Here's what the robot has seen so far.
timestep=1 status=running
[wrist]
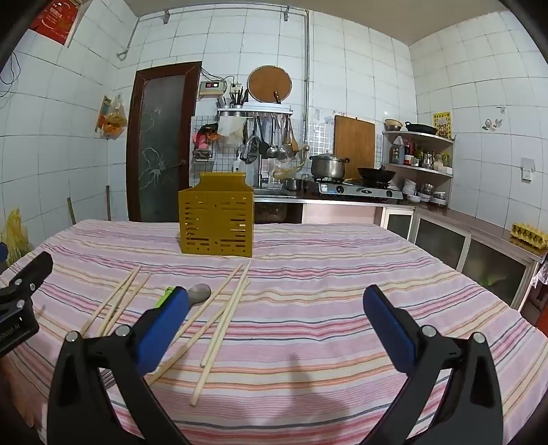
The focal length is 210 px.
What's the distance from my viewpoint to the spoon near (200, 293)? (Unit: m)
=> The spoon near (200, 293) sits about 0.27m away.
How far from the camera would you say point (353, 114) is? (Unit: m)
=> It's 1.68m away.
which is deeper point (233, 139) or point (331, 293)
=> That's point (233, 139).
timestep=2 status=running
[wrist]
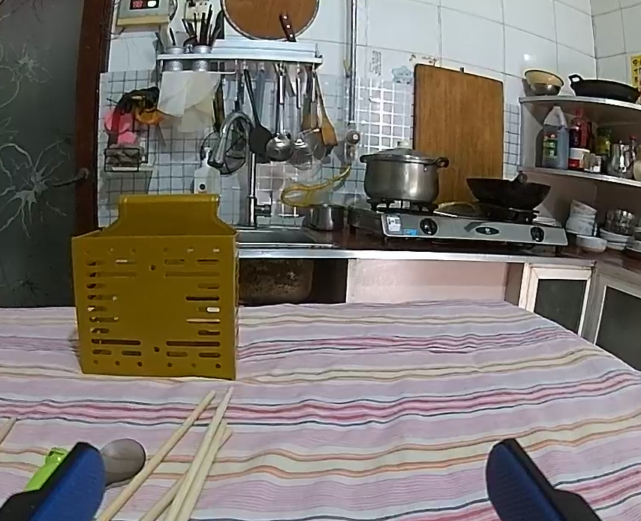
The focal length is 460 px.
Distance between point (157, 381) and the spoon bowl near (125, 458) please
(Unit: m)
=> Close to 0.14m.
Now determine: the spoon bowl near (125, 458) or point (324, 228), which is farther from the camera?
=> Point (324, 228) is the farther one.
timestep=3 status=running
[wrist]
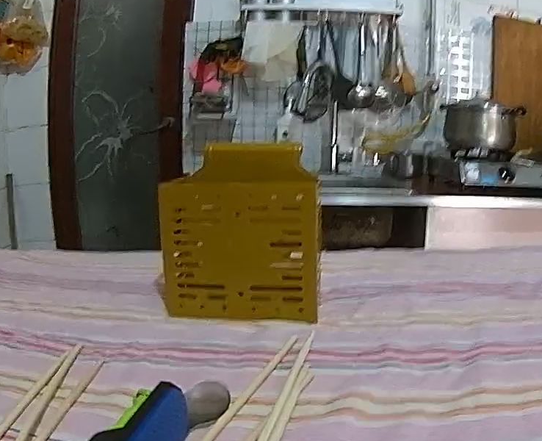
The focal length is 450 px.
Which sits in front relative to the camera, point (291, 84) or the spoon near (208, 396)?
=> The spoon near (208, 396) is closer.
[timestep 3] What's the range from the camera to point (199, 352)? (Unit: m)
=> 0.36m or so.
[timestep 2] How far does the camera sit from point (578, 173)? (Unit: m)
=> Somewhere near 1.71m.
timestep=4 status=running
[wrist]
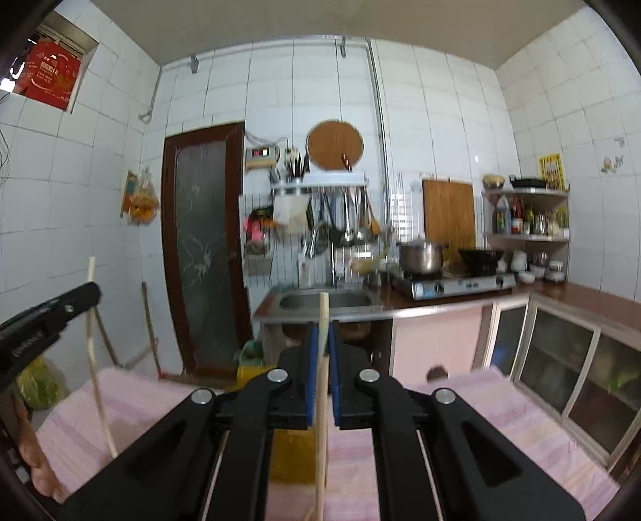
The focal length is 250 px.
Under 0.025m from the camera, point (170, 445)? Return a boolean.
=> False
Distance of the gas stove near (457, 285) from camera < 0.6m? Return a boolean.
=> False
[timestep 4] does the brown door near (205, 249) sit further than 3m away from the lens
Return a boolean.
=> False
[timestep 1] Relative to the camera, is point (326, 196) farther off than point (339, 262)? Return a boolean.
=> True
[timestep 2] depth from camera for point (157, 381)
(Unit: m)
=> 0.38m or so.
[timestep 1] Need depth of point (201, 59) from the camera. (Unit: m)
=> Maybe 1.35m.
